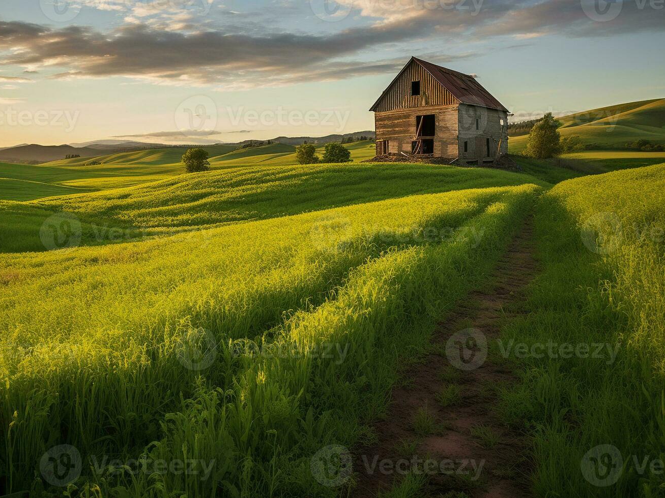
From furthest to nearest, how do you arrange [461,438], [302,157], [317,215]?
[302,157]
[317,215]
[461,438]

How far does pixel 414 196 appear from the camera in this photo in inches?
976

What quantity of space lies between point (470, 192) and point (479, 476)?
20766 millimetres

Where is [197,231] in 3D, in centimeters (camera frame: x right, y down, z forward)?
(-649, -82, 1960)

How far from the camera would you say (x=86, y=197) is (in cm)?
3489

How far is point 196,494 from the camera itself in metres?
2.78

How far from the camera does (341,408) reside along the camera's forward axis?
14.5 feet

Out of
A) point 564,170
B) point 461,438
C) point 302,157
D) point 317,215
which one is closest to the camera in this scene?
point 461,438

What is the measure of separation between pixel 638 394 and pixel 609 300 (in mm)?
2685

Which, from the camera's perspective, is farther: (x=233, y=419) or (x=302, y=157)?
(x=302, y=157)

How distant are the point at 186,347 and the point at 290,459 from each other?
64.3 inches

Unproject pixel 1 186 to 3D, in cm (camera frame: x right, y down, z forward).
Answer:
(-3949, -751, 4707)

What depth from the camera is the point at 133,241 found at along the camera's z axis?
1885 cm

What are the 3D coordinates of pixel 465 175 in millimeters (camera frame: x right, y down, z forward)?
(11282, -6338, 36702)

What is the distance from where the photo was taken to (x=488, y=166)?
173 ft

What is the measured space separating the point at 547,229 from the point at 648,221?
3.59m

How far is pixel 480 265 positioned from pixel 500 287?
4.25 feet

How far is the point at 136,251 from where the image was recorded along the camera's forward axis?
13996 mm

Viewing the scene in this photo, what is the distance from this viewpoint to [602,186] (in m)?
20.7

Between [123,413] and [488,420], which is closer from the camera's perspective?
[123,413]

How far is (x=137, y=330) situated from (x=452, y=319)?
16.1 ft

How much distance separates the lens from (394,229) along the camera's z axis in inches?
475

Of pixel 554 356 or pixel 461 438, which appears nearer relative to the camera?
pixel 461 438
